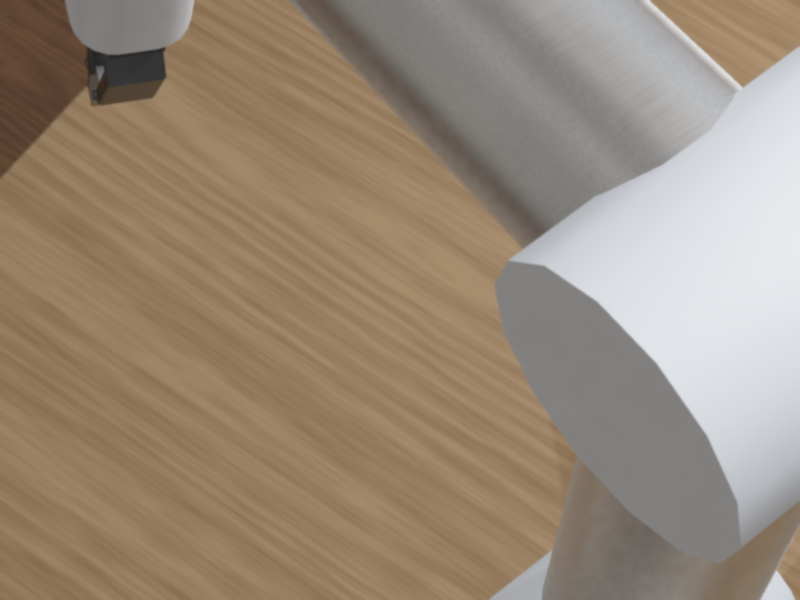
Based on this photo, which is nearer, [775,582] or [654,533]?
[654,533]

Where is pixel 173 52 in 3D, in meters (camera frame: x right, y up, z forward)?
(-0.124, 0.135, 1.329)

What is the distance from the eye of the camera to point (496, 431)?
48.05 inches

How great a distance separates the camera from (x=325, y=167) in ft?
4.243

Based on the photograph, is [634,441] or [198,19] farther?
[198,19]

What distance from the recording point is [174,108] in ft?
4.305

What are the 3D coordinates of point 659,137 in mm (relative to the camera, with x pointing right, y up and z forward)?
(69, 44, 651)

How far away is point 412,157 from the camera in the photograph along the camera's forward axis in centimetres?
129.5

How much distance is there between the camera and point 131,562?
3.909 feet

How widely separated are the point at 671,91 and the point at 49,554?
24.25 inches

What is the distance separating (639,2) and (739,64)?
25.08 inches

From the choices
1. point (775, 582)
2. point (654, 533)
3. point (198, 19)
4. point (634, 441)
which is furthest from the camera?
point (198, 19)

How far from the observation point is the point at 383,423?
1224mm

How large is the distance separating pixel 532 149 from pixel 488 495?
1.815ft

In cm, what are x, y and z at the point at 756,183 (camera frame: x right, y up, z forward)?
(9.1, 3.0, 62.4)

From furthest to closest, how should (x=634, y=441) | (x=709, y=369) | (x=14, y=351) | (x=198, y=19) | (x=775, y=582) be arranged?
(x=198, y=19) → (x=14, y=351) → (x=775, y=582) → (x=634, y=441) → (x=709, y=369)

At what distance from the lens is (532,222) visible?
67.5 centimetres

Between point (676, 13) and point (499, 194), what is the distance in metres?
0.674

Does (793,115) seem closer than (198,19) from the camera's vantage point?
Yes

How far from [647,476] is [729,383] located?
0.060 m

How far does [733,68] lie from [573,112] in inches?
26.46

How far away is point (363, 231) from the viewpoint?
50.19 inches

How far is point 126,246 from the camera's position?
1273 mm
